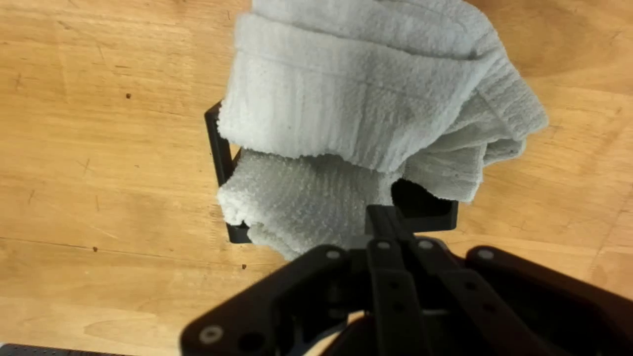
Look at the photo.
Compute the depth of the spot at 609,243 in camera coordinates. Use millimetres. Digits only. 375
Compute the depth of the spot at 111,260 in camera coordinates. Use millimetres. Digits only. 385
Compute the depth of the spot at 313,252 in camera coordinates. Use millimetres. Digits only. 120
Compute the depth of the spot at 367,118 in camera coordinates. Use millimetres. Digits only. 170
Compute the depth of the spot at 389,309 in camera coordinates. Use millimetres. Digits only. 87
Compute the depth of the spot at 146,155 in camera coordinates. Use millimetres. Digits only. 338
